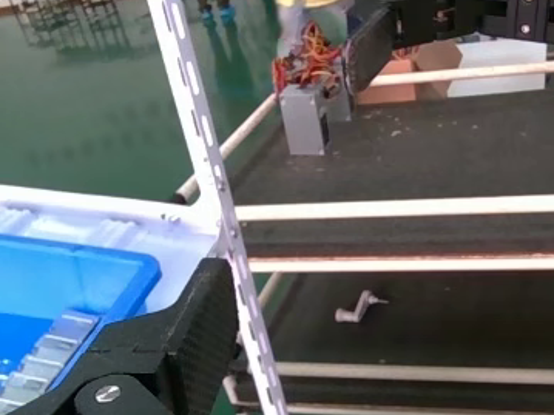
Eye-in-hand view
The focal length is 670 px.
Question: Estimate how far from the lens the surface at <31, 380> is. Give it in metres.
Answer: 0.512 m.

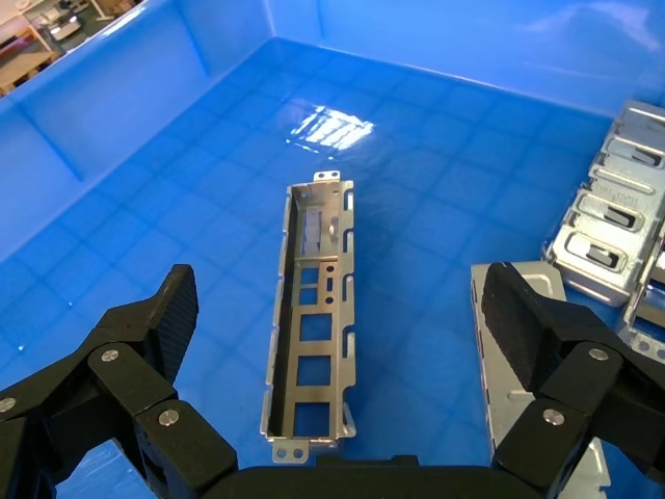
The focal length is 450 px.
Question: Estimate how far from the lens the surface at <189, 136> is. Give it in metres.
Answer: 0.319 m.

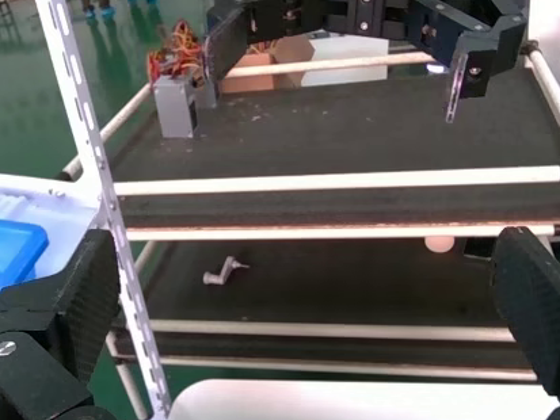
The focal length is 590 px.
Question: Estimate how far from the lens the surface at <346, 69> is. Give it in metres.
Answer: 1.856 m.

